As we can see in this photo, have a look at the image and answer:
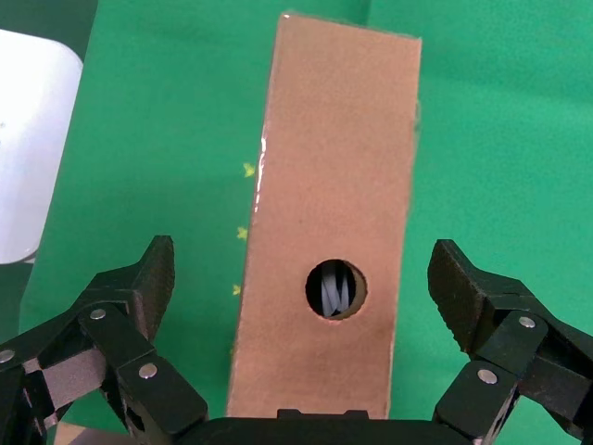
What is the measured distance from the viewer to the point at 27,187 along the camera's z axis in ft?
2.274

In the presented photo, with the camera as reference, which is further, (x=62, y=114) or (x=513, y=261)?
(x=62, y=114)

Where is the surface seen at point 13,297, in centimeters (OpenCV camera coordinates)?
(-73.7, 19.4, 100.9)

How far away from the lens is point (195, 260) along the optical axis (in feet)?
1.233

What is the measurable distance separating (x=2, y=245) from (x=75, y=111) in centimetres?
44.5

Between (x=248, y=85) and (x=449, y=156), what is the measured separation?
20.5 centimetres

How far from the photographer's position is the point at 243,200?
0.384 metres

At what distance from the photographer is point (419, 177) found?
1.281ft

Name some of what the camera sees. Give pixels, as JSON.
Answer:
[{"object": "box", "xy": [337, 139]}]

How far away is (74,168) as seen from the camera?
0.383 metres

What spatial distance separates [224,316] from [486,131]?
1.001 feet

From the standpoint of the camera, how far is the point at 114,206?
38.0cm

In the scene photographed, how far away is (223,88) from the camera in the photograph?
39.4 cm

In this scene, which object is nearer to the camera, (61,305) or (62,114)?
(61,305)

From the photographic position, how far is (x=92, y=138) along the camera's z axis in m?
0.387

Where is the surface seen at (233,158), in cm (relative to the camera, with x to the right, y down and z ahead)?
(-6.1, -6.2, 38.7)

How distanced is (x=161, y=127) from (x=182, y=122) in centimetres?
2.0
